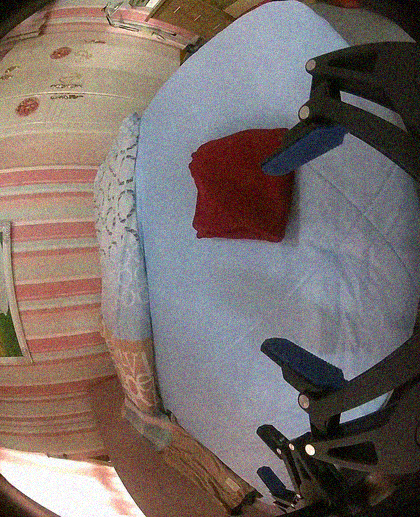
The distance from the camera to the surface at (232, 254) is 18 inches.
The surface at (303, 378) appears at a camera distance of 3 inches.
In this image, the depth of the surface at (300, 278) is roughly 13 inches.
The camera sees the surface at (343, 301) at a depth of 10 inches.
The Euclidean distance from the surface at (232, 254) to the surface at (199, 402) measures 25 inches.
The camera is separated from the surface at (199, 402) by 26 inches.
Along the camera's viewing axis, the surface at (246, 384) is 18 inches out.
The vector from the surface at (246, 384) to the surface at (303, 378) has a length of 19 inches.
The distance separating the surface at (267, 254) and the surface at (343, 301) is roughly 7 inches.
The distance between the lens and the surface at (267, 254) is 15 inches.
